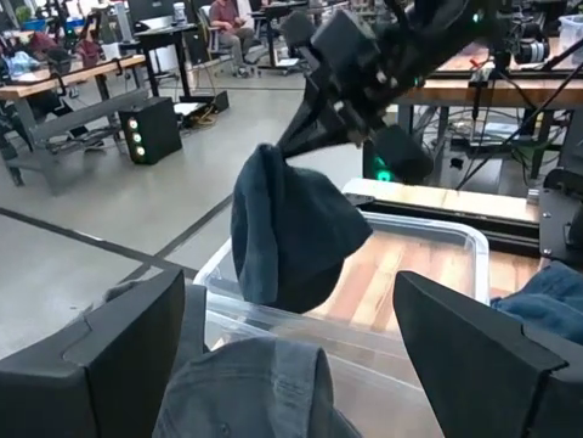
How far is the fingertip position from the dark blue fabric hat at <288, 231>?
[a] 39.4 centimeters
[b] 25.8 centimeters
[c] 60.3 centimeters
b
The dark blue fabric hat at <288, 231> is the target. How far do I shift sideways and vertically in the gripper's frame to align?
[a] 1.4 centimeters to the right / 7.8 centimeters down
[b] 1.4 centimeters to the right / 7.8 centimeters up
a
